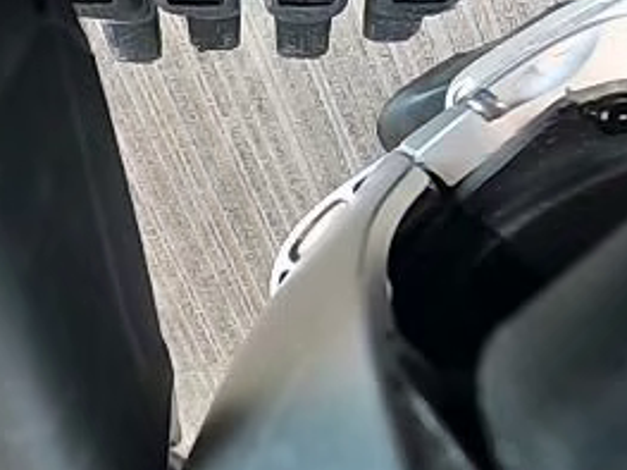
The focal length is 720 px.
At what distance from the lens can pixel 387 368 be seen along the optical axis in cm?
6.6

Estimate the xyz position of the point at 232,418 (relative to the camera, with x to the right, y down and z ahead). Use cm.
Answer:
(-0.8, 1.8, 7.3)

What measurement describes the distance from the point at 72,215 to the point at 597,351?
4.0 cm

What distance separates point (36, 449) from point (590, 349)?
4.1cm

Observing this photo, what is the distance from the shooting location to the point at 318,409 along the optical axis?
0.212 feet

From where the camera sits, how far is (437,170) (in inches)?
5.36

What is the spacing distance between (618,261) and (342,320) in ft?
0.086

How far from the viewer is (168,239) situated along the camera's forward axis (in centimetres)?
86.1

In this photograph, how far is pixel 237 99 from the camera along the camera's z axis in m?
0.762

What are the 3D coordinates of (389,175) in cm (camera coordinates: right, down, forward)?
(1.3, -1.0, 12.2)

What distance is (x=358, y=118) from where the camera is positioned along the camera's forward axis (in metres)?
0.731

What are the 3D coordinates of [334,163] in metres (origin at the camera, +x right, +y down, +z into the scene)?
(0.021, -0.077, 0.758)

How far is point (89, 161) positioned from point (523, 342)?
0.124 feet

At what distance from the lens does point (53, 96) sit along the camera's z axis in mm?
53

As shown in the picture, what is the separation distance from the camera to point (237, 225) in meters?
0.824

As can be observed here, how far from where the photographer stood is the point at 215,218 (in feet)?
2.719
